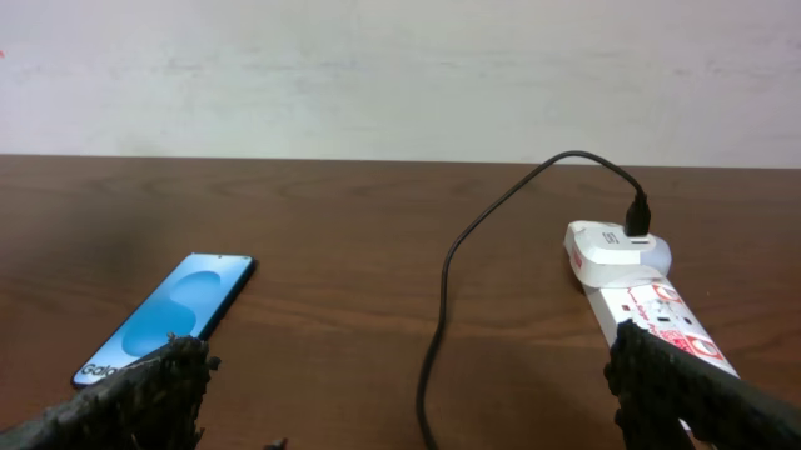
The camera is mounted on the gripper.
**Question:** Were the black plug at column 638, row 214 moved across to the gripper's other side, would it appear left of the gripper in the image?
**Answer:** Yes.

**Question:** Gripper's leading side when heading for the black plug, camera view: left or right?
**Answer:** Right.

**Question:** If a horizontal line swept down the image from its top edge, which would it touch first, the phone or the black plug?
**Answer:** The black plug.

